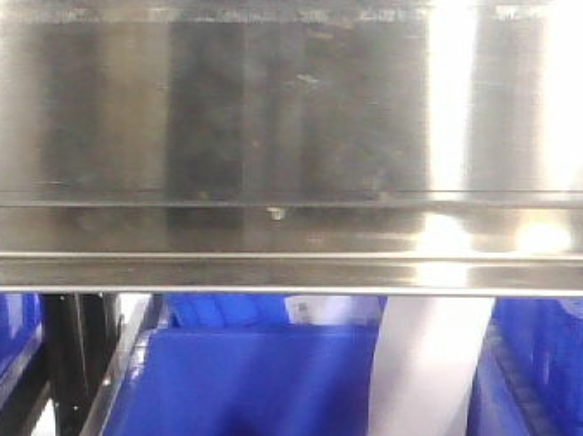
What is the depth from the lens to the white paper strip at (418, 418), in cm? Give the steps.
Physical size: about 10.7 cm
Edge pixels: (366, 409), (469, 427)
Size in pixels = sqrt((469 - 366)^2 + (427 - 409)^2) = 105 px
Focal length: about 850 px
Depth = focal length * physical size / size in pixels = 850 * 10.7 / 105 = 86.6 cm
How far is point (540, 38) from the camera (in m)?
0.26
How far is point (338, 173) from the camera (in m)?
0.27
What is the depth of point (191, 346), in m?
0.90
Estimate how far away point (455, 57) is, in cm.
25.9
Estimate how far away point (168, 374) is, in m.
0.90
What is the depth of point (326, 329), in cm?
91.9
